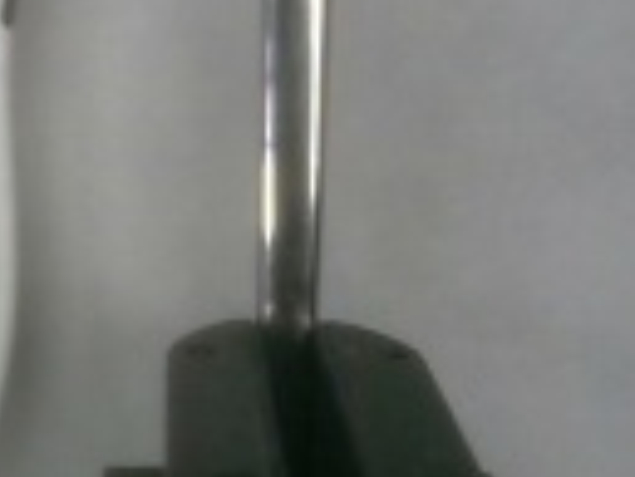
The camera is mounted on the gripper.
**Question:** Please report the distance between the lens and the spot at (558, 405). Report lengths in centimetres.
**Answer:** Maybe 12.9 cm.

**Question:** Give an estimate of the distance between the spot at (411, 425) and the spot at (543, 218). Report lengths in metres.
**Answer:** The distance is about 0.056 m.

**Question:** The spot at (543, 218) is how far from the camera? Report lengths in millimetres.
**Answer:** The camera is 129 mm from the spot at (543, 218).

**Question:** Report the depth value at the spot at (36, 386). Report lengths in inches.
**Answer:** Roughly 4.9 in.

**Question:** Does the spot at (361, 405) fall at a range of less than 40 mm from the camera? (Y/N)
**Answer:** N

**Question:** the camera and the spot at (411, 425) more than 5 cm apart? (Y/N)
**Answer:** Y

